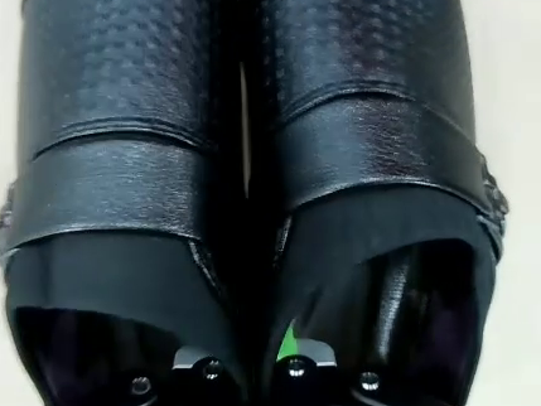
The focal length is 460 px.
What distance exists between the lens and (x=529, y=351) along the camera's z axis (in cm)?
24.5

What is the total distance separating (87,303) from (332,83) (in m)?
0.080

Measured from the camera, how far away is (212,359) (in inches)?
4.02

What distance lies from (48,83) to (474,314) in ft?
0.436

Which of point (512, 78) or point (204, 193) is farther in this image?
point (512, 78)

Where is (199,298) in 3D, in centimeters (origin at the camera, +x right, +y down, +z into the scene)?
(-1.6, 2.1, 10.1)

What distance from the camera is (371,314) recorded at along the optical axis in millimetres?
119

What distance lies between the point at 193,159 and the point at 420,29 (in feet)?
0.241

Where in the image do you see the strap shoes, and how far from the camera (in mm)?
[360, 107], 111 mm

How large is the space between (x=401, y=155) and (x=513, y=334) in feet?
0.649

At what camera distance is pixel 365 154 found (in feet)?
0.350

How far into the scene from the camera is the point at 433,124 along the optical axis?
112mm

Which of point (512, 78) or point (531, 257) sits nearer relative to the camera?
point (512, 78)

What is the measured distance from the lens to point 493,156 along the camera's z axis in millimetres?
214

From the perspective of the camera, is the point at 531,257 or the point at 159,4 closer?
the point at 159,4

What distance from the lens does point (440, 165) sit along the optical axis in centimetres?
10.7

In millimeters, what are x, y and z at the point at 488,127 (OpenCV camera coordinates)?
(110, -37, 210)

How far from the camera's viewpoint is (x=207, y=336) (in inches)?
3.91
